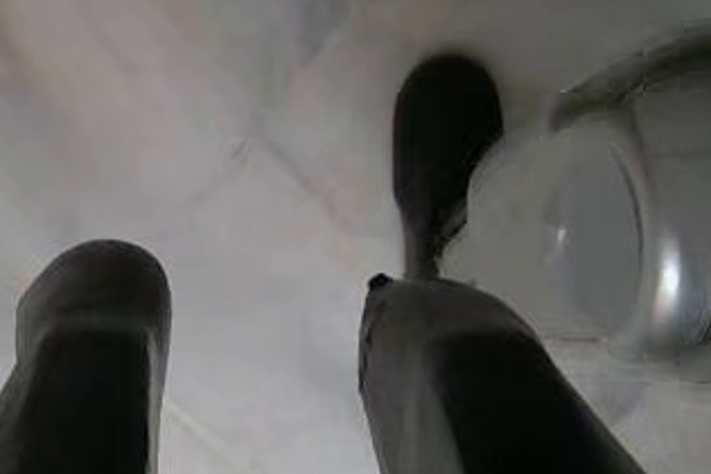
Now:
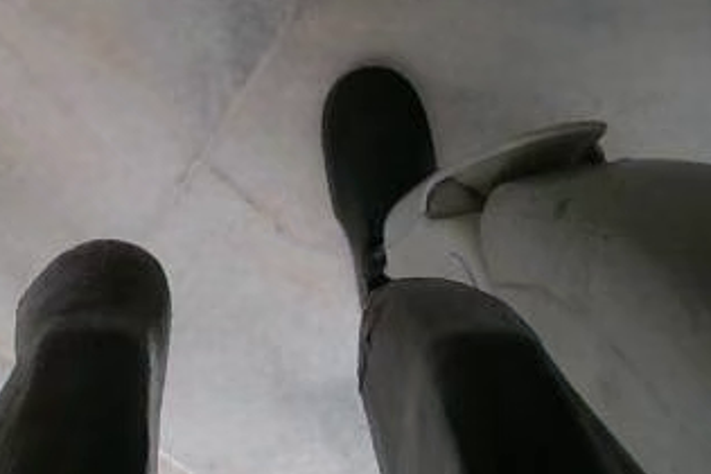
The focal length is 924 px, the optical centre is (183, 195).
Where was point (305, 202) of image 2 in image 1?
[358, 185]
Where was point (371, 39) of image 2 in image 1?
[441, 29]
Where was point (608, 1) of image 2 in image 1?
[681, 14]
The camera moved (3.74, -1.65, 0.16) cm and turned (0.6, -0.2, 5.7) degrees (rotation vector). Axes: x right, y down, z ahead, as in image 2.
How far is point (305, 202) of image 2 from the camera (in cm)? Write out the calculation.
In image 1: (358, 185)
Lens distortion: small
Corrected for the turn = (358, 185) rotated by (-0.6, 0.2, -5.7) degrees = (360, 177)
Disparity in x = 360 - 305 = 55 px
Pixels from centre = 360 - 183 = 177 px
Depth = (focal length * move right - pixels from centre * move ahead) / disparity = (924 * 3.74 - 177 * 0.16) / 55 = (3455.76 - 28.32) / 55 = 3427.44 / 55 = 62.3 cm
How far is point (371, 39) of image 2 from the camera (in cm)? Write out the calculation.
In image 1: (441, 29)
Lens distortion: small
Corrected for the turn = (441, 29) rotated by (-0.6, 0.2, -5.7) degrees = (427, 14)
Disparity in x = 427 - 371 = 56 px
Pixels from centre = 427 - 183 = 244 px
Depth = (focal length * move right - pixels from centre * move ahead) / disparity = (924 * 3.74 - 244 * 0.16) / 56 = (3455.76 - 39.04) / 56 = 3416.72 / 56 = 61.0 cm
